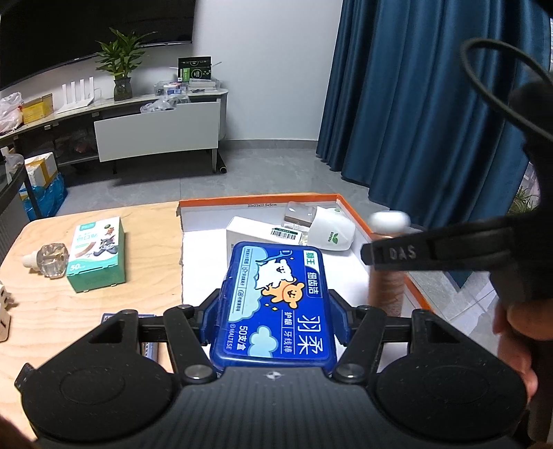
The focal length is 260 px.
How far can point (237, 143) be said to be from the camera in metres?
1.66

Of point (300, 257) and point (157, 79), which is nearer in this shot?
point (300, 257)

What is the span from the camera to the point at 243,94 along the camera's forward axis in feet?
4.78

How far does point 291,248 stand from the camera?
0.16 metres

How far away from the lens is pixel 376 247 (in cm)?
14.6

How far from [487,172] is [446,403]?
101.4 centimetres

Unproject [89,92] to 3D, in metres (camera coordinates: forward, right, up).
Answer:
(1.037, -1.088, 0.848)

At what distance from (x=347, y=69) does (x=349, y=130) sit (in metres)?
0.38

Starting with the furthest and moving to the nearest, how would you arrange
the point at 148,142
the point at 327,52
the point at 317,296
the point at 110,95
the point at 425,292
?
the point at 327,52
the point at 110,95
the point at 148,142
the point at 425,292
the point at 317,296

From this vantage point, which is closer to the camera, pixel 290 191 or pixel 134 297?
pixel 134 297

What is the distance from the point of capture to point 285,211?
0.33 metres

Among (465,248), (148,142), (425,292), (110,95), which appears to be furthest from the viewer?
(110,95)

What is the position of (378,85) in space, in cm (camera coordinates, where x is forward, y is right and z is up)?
(110.3, 53.4, 78.7)

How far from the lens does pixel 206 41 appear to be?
45.75 inches

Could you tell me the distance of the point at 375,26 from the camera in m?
0.94

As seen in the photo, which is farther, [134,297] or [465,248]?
[134,297]

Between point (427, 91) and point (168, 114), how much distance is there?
1.14 metres

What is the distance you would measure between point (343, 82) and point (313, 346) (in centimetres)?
159.5

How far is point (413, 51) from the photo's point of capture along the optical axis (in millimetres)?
824

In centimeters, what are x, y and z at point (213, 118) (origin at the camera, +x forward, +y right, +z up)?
(107.0, -28.6, 54.2)

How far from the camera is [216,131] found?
43.97 inches

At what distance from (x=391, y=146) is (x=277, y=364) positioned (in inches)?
49.51

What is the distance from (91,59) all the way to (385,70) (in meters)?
1.66
